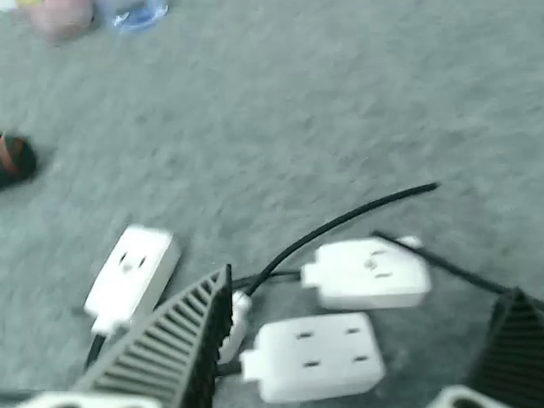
How far away does the socket block near [316, 357] sit from the point where this was shot?
Options: 11.0 cm | 5.0 cm | 7.4 cm | 16.3 cm
=> 16.3 cm
Which is nearest the camera out of the spot at [138, 193] and the spot at [417, 251]?
Options: the spot at [138, 193] | the spot at [417, 251]
=> the spot at [417, 251]
From where this photo was taken, how far away is the spot at [272, 373]?
Options: 24.1 cm | 16.1 cm
=> 16.1 cm
